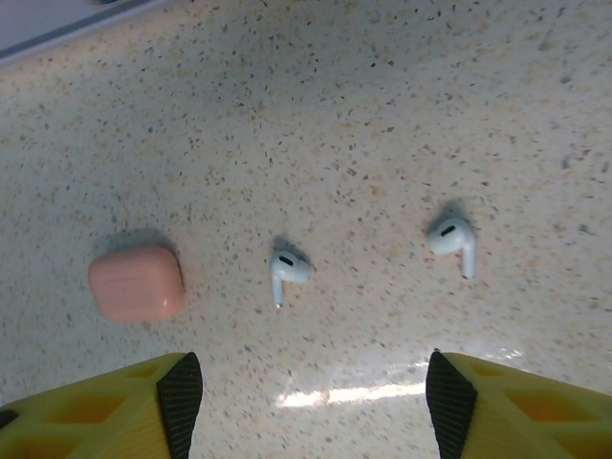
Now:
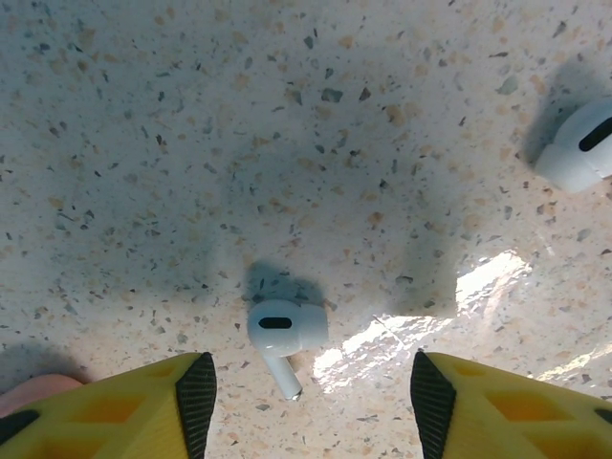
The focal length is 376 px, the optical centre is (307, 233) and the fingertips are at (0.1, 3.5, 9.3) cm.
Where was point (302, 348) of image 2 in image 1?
[293, 280]
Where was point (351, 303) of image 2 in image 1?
[326, 271]
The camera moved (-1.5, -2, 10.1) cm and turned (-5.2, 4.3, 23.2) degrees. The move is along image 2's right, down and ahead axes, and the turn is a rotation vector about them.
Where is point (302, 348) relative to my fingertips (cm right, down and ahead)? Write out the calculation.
Match in image 1: (293, 280)
Lens distortion: small
Corrected for the turn = (293, 280) rotated by (5.2, -4.3, -23.2) degrees = (278, 254)
Shift in y = 254 - 348 = -94 px
Pixels from centre = 254 - 233 = 21 px
Depth = (focal length × move down - pixels from centre × move ahead) / shift = (376 × (-2) - 21 × 10.1) / (-94) = (-752 - 212.1) / (-94) = -964.1 / (-94) = 10.3 cm
Right of the camera = (x - centre x) × depth / focal length = (302 - 307) × 10.3 / 376 = -0.1 cm
Down from the camera = (y - centre y) × depth / focal length = (348 - 233) × 10.3 / 376 = 3.2 cm
Offset = (right, down, depth) - fingertips = (-0.1, 3.2, 10.3) - (0.1, 3.5, 9.3) = (-0.2, -0.3, 1.0) cm
Would closing now pinch that exact spot? maybe
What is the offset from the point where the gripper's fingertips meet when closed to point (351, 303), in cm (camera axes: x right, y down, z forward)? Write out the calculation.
Match in image 1: (326, 271)
Lens distortion: small
Corrected for the turn = (326, 271) rotated by (5.2, -4.3, -23.2) degrees = (305, 233)
Shift in y = 233 - 303 = -70 px
Pixels from centre = 233 - 233 = 0 px
Depth = (focal length × move down - pixels from centre × move ahead) / shift = (376 × (-2) - 0 × 10.1) / (-70) = (-752 - 0) / (-70) = -752 / (-70) = 10.7 cm
Right of the camera = (x - centre x) × depth / focal length = (351 - 307) × 10.7 / 376 = 1.3 cm
Down from the camera = (y - centre y) × depth / focal length = (303 - 233) × 10.7 / 376 = 2.0 cm
Offset = (right, down, depth) - fingertips = (1.3, 2.0, 10.7) - (0.1, 3.5, 9.3) = (1.2, -1.5, 1.4) cm
Would closing now pinch that exact spot? no
